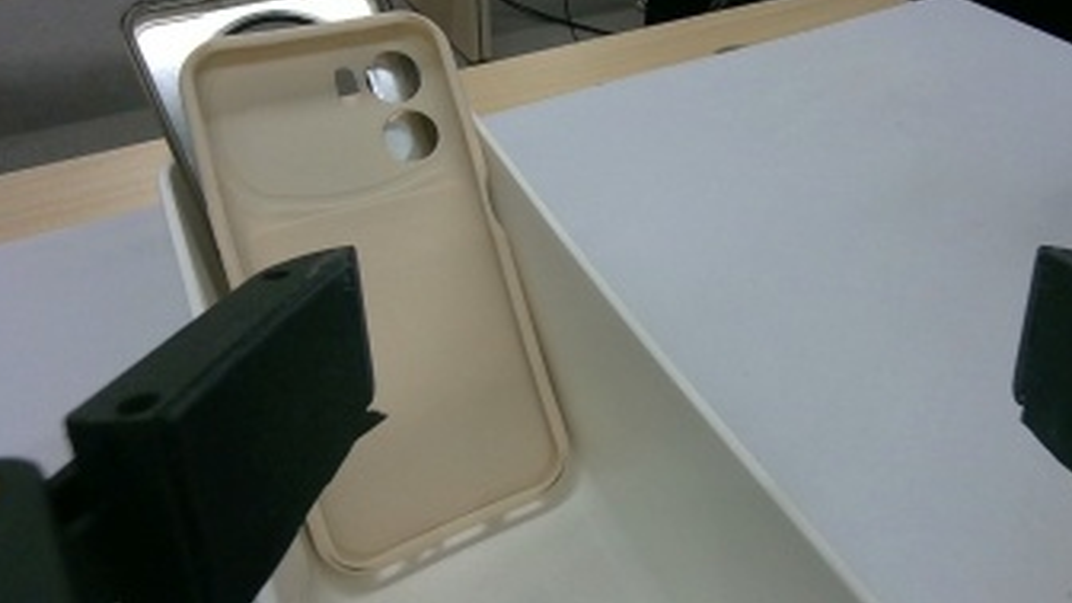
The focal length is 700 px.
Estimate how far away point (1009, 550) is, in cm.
23.8
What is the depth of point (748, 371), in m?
0.289
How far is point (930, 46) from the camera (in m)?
0.557
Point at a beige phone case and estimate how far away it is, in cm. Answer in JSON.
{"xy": [336, 138], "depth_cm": 22.6}
